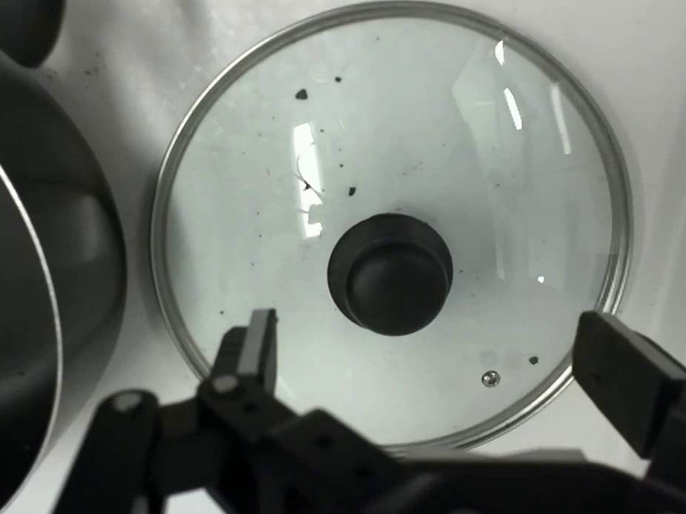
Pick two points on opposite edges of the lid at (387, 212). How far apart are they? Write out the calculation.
Physical span ~ 24.8 cm
Edge pixels: (178, 132), (617, 301)
Span in pixels = sqrt((617 - 178)**2 + (301 - 132)**2) = 470 px
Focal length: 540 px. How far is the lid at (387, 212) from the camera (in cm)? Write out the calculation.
Depth = focal length * physical span / span in pixels = 540 * 24.8 / 470 = 28.5 cm
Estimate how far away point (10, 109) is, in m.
0.206
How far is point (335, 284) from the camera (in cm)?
27.3
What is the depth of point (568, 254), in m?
0.290
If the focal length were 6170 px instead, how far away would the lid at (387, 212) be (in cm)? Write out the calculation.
Depth = focal length * physical span / span in pixels = 6170 * 24.8 / 470 = 325.6 cm
